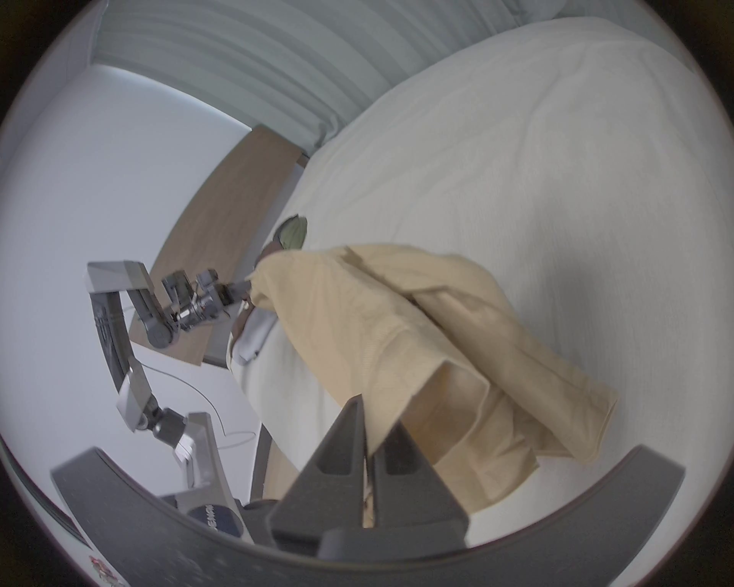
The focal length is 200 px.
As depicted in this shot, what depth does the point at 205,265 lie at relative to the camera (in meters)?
0.805

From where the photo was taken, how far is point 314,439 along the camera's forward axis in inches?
8.86

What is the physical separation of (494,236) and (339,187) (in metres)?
0.474

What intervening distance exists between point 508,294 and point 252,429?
1355mm

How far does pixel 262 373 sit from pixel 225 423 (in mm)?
883

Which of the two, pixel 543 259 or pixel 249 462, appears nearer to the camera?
pixel 543 259

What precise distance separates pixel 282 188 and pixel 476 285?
4.469ft

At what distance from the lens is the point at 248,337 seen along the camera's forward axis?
19.26 inches

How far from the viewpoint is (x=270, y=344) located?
17.07 inches

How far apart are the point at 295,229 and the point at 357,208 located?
0.273 meters

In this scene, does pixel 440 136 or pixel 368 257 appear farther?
pixel 440 136

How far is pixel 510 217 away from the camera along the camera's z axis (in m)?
0.150

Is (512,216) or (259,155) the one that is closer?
(512,216)

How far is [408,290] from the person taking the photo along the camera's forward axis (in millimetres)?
169

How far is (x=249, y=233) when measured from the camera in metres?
0.964

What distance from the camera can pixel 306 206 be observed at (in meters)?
0.682

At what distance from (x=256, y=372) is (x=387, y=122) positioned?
2.703 feet

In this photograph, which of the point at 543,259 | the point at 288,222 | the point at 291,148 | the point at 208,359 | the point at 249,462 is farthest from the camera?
the point at 291,148

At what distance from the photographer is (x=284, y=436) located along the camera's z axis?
276 mm

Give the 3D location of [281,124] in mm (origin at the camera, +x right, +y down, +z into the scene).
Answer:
(-550, -1103, 979)

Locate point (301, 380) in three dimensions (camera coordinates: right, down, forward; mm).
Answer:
(-104, 139, 294)

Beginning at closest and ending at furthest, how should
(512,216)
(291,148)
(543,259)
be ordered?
(543,259) < (512,216) < (291,148)

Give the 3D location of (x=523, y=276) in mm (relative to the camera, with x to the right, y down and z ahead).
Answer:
(122, -14, 129)
